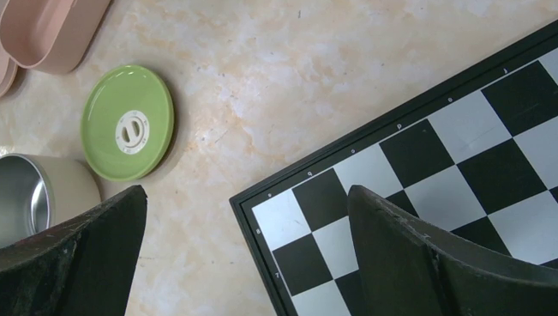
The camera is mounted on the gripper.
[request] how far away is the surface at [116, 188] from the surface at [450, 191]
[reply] Roughly 11.8 in.
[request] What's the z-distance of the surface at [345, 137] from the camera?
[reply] Depth: 10.7 in.
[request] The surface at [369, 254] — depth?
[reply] The depth is 5.0 in.
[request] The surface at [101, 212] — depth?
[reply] Looks like 4.2 in.
